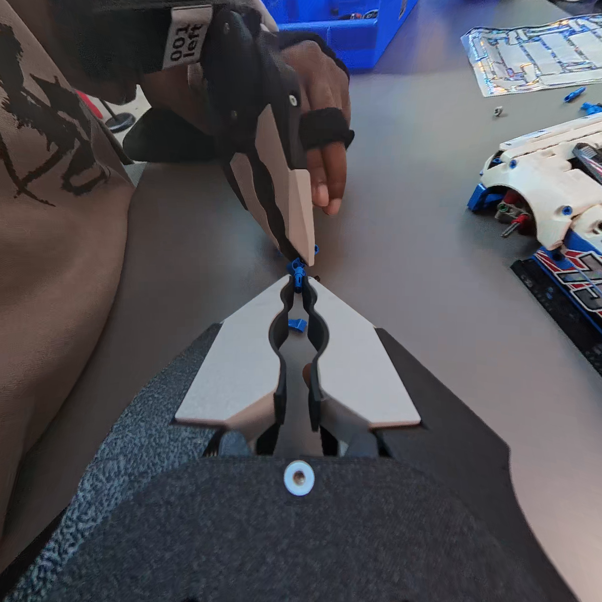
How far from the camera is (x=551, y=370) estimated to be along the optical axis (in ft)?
0.486

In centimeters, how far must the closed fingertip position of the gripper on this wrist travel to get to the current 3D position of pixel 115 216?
22.8

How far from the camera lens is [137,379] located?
18.7cm

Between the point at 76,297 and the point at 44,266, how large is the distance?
0.095 ft

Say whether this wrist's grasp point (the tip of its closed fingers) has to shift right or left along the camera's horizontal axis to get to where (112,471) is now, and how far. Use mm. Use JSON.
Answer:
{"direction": "left", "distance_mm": 40}

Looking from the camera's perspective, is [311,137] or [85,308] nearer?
[311,137]

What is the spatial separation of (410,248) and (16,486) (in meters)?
0.321

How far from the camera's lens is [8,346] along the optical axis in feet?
0.537

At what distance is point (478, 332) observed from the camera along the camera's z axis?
6.49 inches

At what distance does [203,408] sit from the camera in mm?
66

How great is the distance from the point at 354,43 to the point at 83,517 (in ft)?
1.573

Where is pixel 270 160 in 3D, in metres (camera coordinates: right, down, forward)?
(-0.020, -0.092, 0.166)

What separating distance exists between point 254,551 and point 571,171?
24.3cm

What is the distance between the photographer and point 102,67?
134 mm

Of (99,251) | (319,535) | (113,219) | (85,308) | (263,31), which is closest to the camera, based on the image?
(319,535)

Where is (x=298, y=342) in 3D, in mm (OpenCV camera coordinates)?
(-1, 30, 181)

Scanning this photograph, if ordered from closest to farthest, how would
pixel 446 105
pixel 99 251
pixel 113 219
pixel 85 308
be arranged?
1. pixel 85 308
2. pixel 99 251
3. pixel 113 219
4. pixel 446 105

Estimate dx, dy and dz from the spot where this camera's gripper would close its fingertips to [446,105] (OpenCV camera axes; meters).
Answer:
(0.166, -0.208, 0.135)

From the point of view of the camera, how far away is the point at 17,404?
164 millimetres

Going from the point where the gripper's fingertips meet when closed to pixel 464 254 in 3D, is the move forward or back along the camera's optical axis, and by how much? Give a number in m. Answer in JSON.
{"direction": "forward", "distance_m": 0.041}

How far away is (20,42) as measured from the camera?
193 millimetres

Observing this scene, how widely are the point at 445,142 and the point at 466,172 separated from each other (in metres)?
0.050

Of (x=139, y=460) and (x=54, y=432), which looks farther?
(x=54, y=432)

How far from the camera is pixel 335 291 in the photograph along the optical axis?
19.7 cm

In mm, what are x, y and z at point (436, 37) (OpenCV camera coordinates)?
(198, -383, 367)

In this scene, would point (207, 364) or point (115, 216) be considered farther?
point (115, 216)

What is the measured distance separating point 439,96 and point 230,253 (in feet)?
1.014
